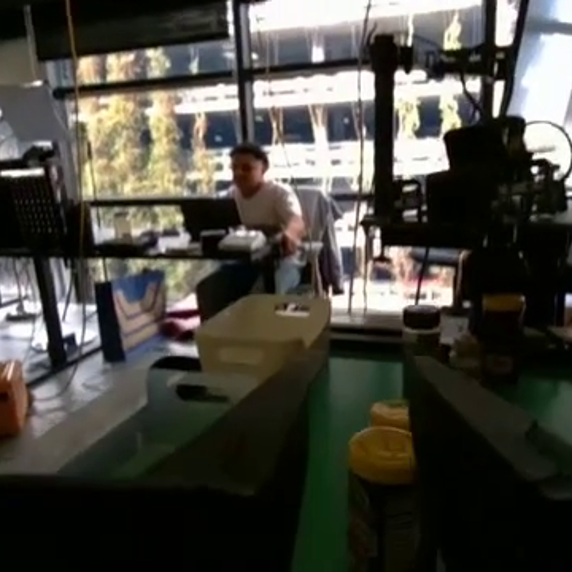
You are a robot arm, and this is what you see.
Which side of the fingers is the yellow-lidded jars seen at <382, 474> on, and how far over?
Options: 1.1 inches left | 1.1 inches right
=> 1.1 inches right
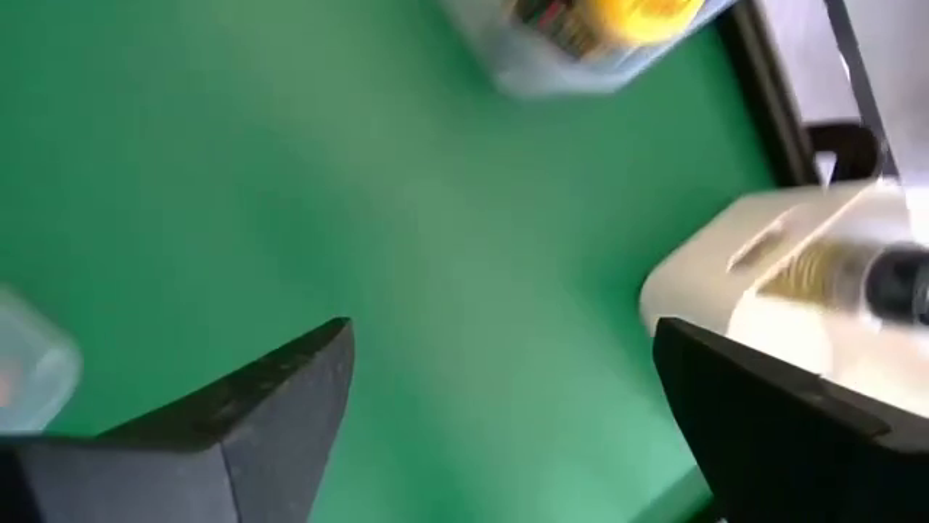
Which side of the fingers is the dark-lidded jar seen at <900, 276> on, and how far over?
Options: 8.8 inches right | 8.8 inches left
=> 8.8 inches right
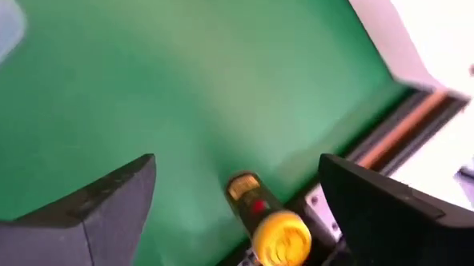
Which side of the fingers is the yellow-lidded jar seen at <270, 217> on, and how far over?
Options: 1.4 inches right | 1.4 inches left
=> 1.4 inches right
